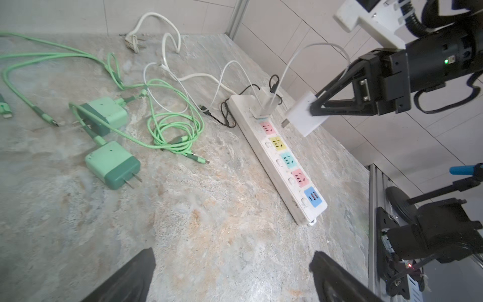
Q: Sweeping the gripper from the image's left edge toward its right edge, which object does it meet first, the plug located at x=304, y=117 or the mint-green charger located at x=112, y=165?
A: the mint-green charger
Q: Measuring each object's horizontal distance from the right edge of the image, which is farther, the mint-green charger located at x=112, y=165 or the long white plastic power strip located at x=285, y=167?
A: the mint-green charger
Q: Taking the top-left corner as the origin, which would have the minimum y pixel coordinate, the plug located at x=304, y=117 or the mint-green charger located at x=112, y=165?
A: the plug
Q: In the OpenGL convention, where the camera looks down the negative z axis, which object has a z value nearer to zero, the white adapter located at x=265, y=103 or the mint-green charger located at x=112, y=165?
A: the mint-green charger
